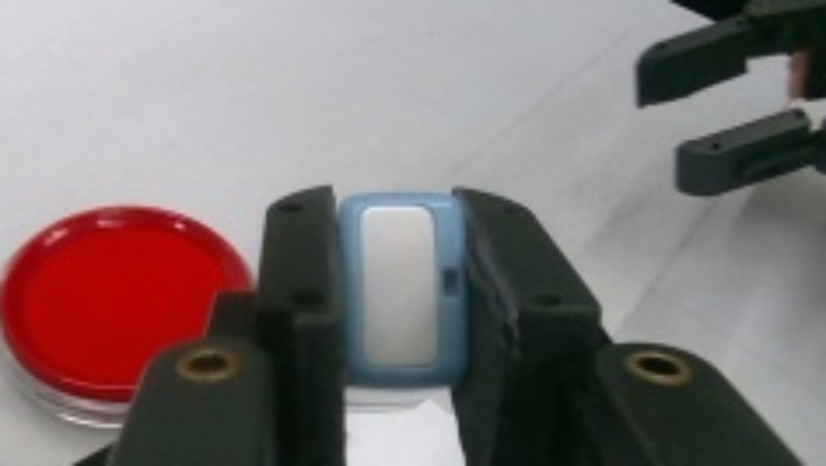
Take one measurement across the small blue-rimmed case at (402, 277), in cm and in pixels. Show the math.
Real size ≈ 2.6 cm
Edge pixels: (402, 194), (402, 387)
Apparent size = 387 − 194 = 193 px
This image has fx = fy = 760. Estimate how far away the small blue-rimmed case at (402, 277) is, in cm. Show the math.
Depth = focal length × real size ÷ apparent size = 760 × 2.6 ÷ 193 = 10.2 cm
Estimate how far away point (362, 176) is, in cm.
30.8
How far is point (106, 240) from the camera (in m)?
0.246
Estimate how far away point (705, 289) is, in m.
0.300
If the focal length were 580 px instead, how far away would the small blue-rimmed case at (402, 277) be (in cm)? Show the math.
Depth = focal length × real size ÷ apparent size = 580 × 2.6 ÷ 193 = 7.8 cm
